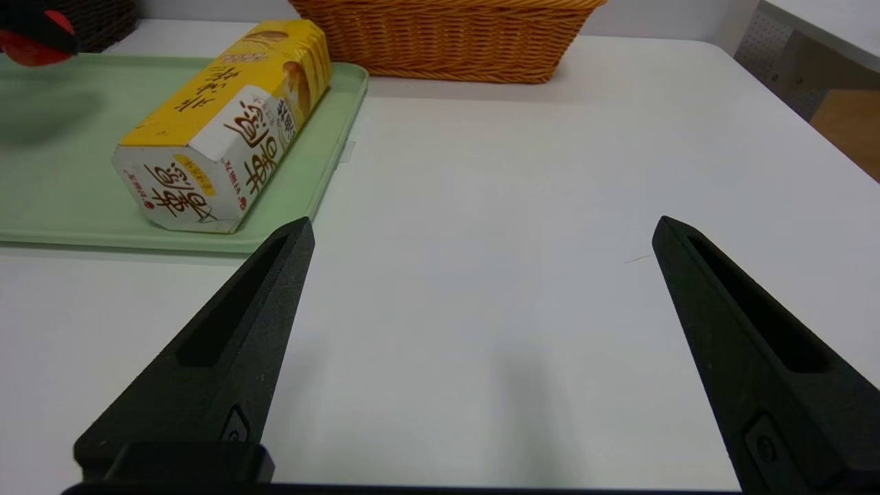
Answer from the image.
Q1. How far should the jaws open to grab the yellow carton in metres?
A1. 0.073 m.

Q2. Farther one, the yellow carton or the green tray?
A2. The green tray.

Q3. Can you tell how far the orange basket is from the camera in metres?
A3. 0.407 m.

